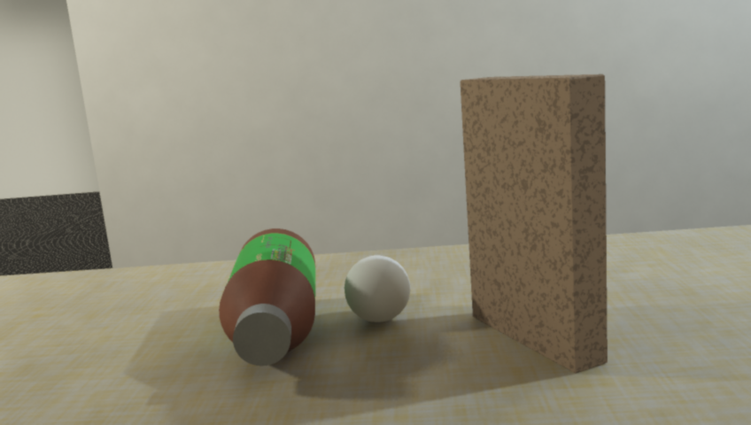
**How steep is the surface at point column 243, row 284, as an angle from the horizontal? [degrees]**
39°

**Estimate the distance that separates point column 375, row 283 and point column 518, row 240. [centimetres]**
9.4 cm

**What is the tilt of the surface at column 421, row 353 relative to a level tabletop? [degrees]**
0°

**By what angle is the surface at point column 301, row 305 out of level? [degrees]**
76°

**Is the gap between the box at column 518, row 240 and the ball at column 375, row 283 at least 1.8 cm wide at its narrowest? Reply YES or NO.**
YES

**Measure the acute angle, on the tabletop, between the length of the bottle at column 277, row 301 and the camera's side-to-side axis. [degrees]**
85°

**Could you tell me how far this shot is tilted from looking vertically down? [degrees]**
78°

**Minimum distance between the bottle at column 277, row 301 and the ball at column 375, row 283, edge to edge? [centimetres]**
1.8 cm

